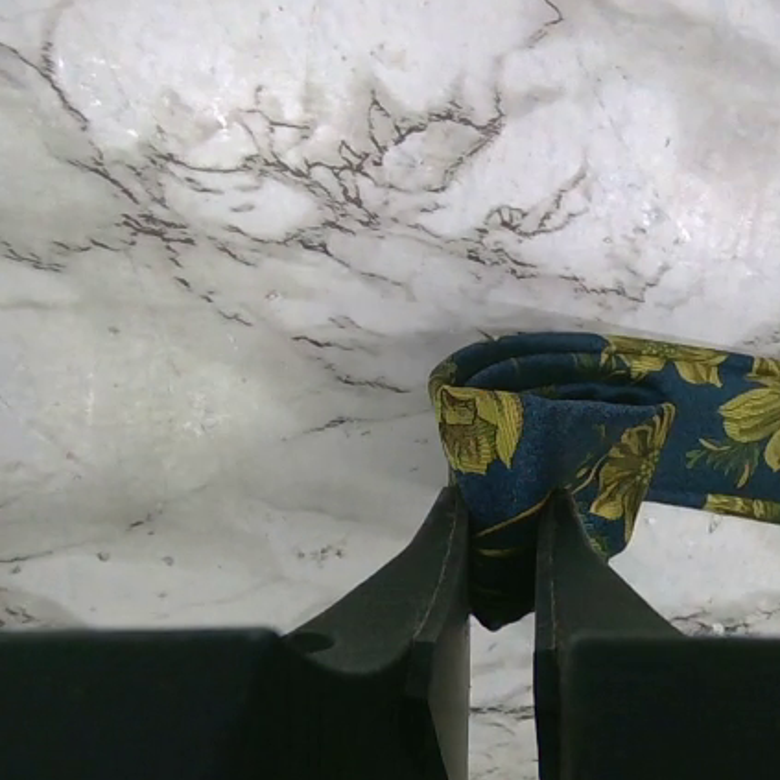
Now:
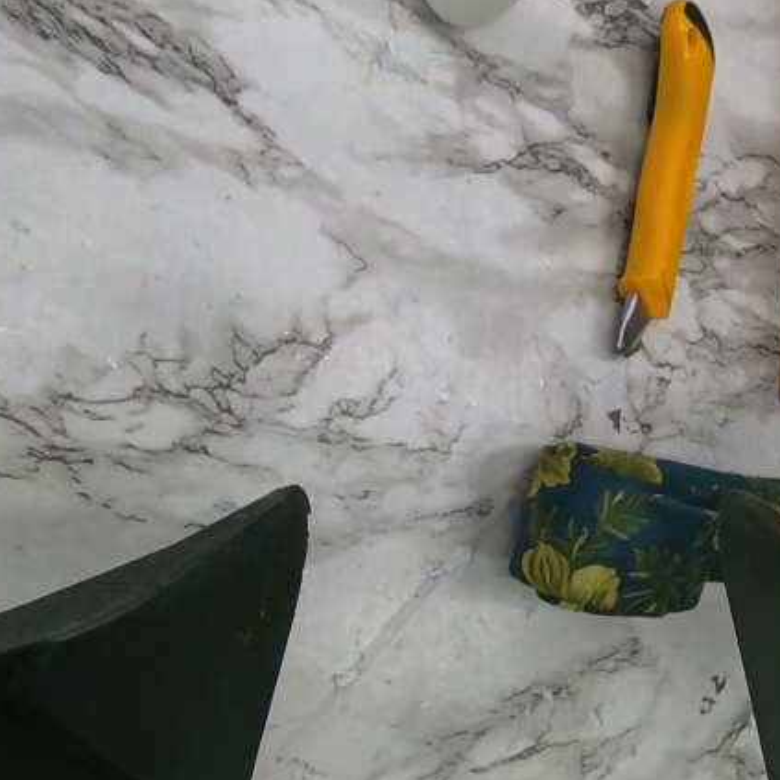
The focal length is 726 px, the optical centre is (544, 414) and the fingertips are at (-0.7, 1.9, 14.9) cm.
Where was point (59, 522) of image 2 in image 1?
[157, 309]
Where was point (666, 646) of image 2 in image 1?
out of view
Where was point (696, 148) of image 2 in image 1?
out of view
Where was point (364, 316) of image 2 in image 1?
[549, 92]
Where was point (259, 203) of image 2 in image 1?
out of view
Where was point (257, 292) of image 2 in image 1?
[408, 42]
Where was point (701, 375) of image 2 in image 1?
out of view
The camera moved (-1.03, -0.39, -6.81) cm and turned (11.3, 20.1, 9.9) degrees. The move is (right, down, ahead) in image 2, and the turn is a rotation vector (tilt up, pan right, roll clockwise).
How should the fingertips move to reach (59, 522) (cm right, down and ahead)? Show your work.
In image 1: (157, 309)
Lens distortion: small
Corrected for the turn = (157, 309) rotated by (-11.3, -20.1, -9.9) degrees = (-270, 561)
Disparity in x = -270 - 59 = -329 px
Pixels from centre = -270 - 544 = -814 px
Depth = (focal length · move right - pixels from centre · move ahead) / disparity = (726 · (-1.03) - (-814) · (-6.81)) / (-329) = (-747.78 - 5543.34) / (-329) = -6291.12 / (-329) = 19.1 cm
Right of the camera ≈ -12.9 cm
Down from the camera ≈ 2.9 cm
From the fingertips = (right, down, depth) - fingertips = (-12.9, 2.9, 19.1) - (-0.7, 1.9, 14.9) = (-12.2, 1.0, 4.2) cm
Between the fingers? no
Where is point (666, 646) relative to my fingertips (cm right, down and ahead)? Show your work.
In image 1: out of view, so can't triangulate
Depth ≈ 31.2 cm
Right of the camera = (x - centre x) · depth / focal length = (666 - 544) · 31.2 / 726 = 5.2 cm
Down from the camera = (y - centre y) · depth / focal length = (646 - 414) · 31.2 / 726 = 10.0 cm
From the fingertips = (right, down, depth) - fingertips = (5.2, 10.0, 31.2) - (-0.7, 1.9, 14.9) = (5.9, 8.1, 16.3) cm
Between the fingers? no
